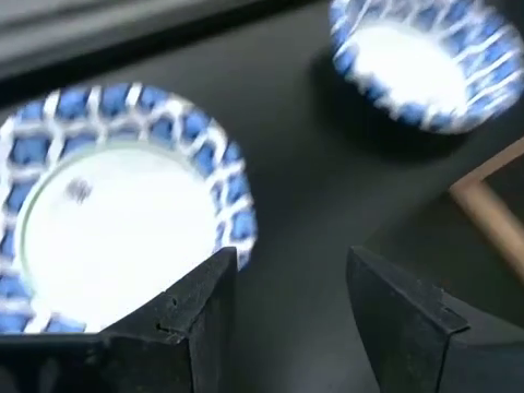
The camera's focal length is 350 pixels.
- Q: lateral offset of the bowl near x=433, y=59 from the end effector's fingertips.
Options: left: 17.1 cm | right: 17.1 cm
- right: 17.1 cm
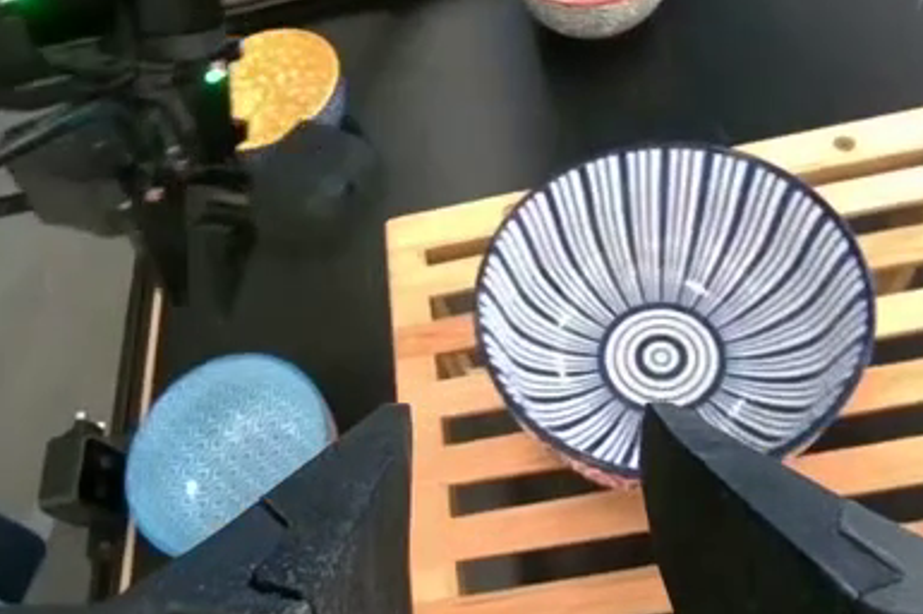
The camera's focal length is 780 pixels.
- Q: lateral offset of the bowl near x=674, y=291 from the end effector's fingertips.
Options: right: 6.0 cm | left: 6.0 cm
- right: 6.0 cm
